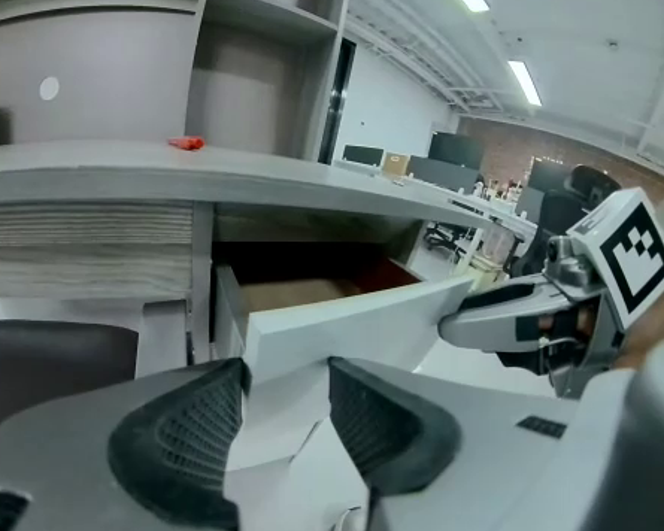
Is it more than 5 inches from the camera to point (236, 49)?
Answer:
yep
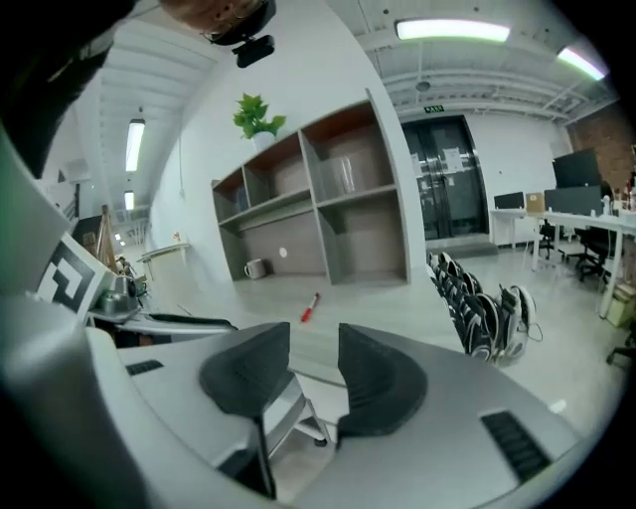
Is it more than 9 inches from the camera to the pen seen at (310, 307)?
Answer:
yep
